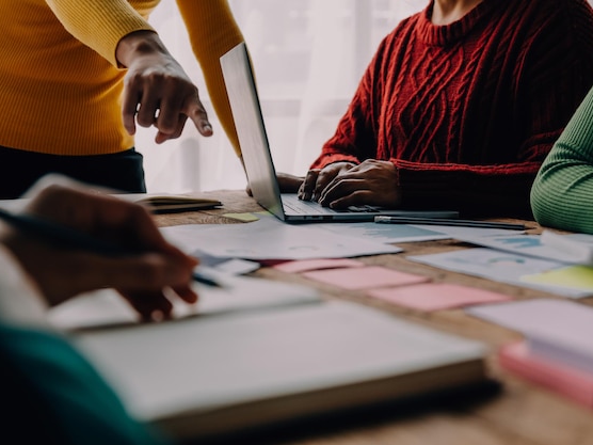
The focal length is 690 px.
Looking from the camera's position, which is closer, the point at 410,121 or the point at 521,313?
the point at 521,313

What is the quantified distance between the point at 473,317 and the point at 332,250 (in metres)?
0.29

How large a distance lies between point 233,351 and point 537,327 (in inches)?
9.0

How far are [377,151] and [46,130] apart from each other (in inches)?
30.2

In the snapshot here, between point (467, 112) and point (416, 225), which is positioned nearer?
point (416, 225)

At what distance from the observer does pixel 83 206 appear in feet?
1.57

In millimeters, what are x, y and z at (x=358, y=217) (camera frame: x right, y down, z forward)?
(96, -8, 1066)

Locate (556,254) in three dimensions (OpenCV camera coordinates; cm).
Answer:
(28, 4, 76)

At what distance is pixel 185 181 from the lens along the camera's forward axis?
2.39 m

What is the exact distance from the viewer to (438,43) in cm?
157

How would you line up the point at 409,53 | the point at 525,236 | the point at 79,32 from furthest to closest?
1. the point at 409,53
2. the point at 79,32
3. the point at 525,236

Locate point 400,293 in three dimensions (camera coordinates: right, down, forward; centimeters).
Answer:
(9, 6, 59)

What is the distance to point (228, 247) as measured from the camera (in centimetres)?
82

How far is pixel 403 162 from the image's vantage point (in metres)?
1.21

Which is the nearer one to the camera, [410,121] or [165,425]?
[165,425]

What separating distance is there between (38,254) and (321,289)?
0.85 feet

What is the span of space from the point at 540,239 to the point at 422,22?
93cm

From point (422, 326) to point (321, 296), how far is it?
0.38 feet

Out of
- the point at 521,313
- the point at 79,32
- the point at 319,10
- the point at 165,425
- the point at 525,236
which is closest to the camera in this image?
the point at 165,425

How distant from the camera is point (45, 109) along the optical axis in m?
1.37

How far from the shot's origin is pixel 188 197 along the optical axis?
124 centimetres

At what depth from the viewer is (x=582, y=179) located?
3.48 feet

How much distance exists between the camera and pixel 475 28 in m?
1.51
